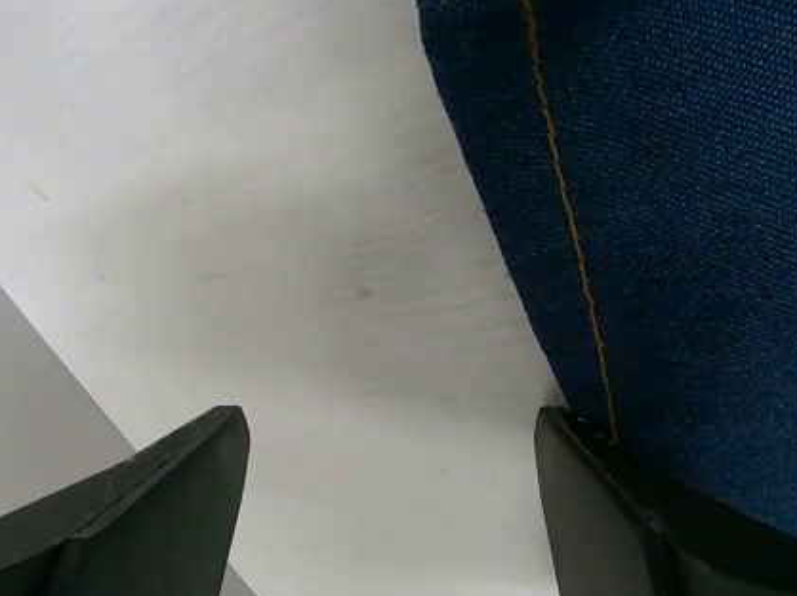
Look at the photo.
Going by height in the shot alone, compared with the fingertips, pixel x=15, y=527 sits lower.
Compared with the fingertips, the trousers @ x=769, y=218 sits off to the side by 0.055 m right.
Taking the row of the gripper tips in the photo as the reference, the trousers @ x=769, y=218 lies above it.
